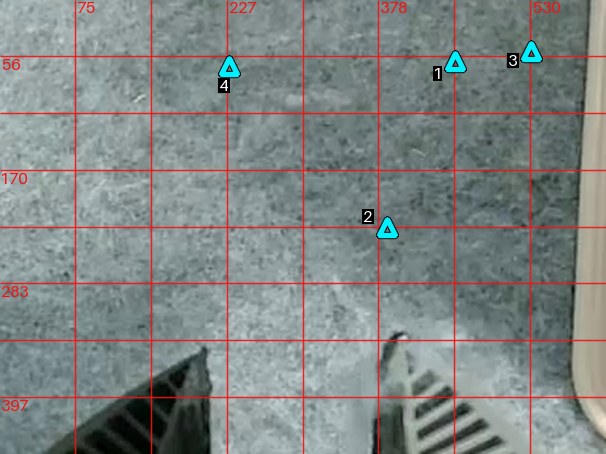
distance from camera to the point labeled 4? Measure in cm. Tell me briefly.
The distance from the camera to the point labeled 4 is 20.3 centimeters.
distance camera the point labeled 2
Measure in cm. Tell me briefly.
Measured from the camera, the point labeled 2 is 19.3 centimeters away.
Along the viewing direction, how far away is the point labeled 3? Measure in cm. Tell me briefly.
From where the picture was taken, the point labeled 3 is about 20.3 centimeters away.
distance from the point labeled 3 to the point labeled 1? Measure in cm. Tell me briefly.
As the crow flies, the point labeled 3 to the point labeled 1 is 1.7 centimeters.
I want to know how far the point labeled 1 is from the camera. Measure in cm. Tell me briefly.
The distance from the camera to the point labeled 1 is 20.3 centimeters.
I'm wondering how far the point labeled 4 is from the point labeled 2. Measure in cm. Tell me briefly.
The distance separating the point labeled 2 and the point labeled 4 is roughly 5.4 centimeters.
